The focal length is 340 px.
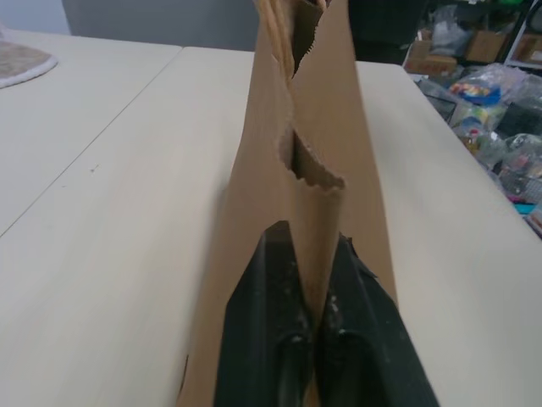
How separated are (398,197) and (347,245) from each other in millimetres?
226

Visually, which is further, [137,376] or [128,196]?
[128,196]

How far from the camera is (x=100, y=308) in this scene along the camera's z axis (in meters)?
0.18

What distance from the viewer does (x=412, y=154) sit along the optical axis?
0.34 metres

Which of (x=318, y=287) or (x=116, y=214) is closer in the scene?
(x=318, y=287)

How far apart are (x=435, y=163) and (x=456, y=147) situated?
0.05 m

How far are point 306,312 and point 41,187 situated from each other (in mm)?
276

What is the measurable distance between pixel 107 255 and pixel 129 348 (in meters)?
0.07

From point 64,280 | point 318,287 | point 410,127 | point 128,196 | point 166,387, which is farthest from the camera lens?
point 410,127

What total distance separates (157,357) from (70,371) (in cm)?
3.9

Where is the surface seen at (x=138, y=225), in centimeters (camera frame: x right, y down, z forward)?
(-9.3, 1.4, 23.4)

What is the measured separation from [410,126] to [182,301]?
1.071 ft

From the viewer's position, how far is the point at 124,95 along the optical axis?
0.40 metres

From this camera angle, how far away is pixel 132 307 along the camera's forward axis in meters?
0.18

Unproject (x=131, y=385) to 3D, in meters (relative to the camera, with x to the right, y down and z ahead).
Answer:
(-0.064, 0.083, 0.153)

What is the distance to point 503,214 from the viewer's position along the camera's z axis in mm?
274

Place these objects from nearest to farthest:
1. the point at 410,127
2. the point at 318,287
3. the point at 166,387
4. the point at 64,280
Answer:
the point at 318,287 < the point at 166,387 < the point at 64,280 < the point at 410,127

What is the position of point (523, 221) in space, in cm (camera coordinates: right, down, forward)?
(20.6, 1.3, 27.0)

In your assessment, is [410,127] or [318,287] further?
[410,127]

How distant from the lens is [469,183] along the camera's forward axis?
0.998 ft

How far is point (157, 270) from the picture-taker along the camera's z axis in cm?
20.6

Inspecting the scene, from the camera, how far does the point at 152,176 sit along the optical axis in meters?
0.28

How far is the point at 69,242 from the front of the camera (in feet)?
0.72
